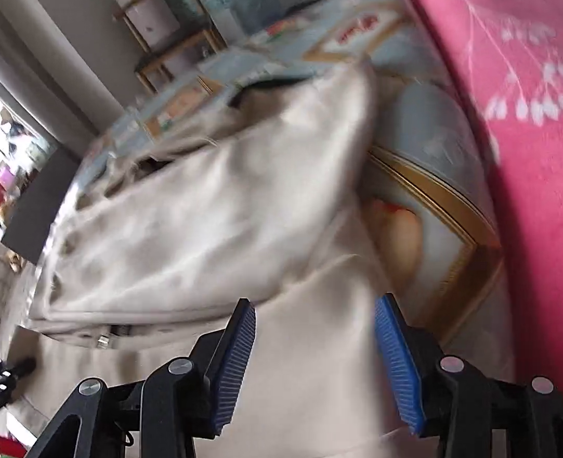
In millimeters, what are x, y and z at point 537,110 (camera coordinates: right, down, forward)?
(172, -82, 155)

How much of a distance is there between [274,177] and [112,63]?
1796mm

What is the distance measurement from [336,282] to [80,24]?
6.367ft

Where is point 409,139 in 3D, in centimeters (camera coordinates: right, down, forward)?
(8.7, -6.2, 20.0)

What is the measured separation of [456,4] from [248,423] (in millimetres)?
436

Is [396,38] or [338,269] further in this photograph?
[396,38]

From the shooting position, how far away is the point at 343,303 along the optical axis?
14.7 cm

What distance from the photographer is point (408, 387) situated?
0.235ft

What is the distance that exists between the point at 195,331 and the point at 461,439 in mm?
185

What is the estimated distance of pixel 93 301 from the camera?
0.26m

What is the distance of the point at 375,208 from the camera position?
18.7cm

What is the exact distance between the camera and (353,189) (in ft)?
0.62

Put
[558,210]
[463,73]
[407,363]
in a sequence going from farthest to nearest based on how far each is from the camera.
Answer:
[463,73], [558,210], [407,363]

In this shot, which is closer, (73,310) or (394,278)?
(394,278)

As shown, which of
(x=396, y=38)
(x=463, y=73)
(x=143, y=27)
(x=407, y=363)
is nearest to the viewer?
(x=407, y=363)

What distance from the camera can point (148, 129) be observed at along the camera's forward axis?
487 millimetres

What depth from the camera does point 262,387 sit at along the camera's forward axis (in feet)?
0.51

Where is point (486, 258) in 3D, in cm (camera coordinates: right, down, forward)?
(10.8, 1.6, 14.4)

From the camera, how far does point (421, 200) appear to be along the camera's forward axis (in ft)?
0.57

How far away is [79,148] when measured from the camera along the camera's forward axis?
1443 millimetres

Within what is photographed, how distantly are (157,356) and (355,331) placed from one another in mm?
149

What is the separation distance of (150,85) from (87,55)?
0.53 metres
